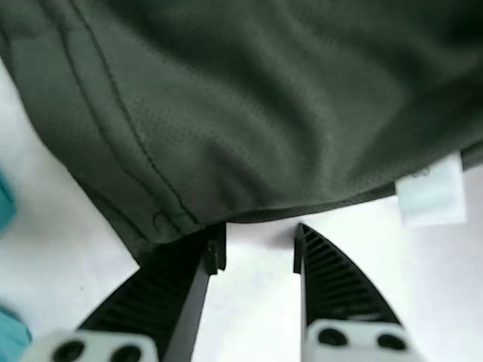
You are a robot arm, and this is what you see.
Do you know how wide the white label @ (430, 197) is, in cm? 2.1 cm.
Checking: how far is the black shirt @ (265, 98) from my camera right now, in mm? 100 mm.
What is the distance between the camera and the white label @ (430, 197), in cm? 11.3 cm.
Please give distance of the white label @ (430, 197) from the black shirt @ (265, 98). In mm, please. 64 mm.
